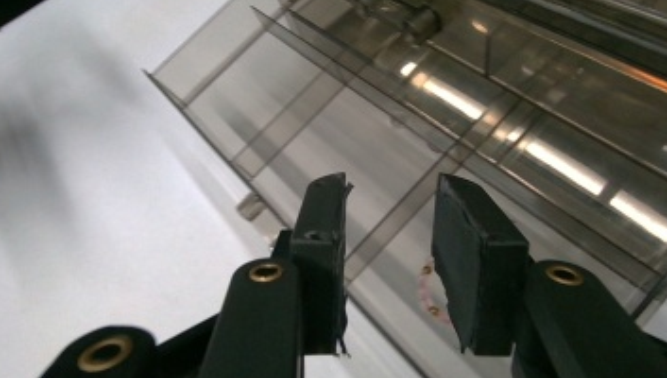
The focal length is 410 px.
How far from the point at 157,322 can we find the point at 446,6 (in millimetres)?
192

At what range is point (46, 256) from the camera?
25.2 centimetres

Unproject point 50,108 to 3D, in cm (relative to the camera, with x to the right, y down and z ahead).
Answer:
(-22.2, -6.3, 32.7)

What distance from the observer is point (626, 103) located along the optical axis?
0.323 feet

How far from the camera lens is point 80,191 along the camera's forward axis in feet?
0.886

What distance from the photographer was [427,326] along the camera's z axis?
169mm

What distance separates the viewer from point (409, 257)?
0.185 meters

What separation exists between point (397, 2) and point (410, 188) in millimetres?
89

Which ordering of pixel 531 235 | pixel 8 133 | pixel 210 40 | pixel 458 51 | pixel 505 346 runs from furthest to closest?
pixel 8 133 → pixel 210 40 → pixel 531 235 → pixel 458 51 → pixel 505 346

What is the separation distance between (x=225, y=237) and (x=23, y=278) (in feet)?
0.431

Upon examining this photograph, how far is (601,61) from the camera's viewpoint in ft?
0.312

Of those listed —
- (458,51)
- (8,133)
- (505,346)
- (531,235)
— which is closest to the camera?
(505,346)

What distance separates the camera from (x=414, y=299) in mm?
175

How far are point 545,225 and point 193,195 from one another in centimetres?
18.4

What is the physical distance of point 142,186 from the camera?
256 mm

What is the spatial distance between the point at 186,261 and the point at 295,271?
0.166 meters

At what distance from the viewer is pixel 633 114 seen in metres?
0.099

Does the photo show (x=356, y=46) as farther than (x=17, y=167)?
No

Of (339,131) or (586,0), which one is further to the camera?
(339,131)

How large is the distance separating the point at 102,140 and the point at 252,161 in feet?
0.408

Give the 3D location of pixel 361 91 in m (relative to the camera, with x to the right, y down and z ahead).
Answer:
(0.016, -0.056, 0.235)

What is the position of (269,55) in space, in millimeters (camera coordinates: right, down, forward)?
(-44, -91, 280)
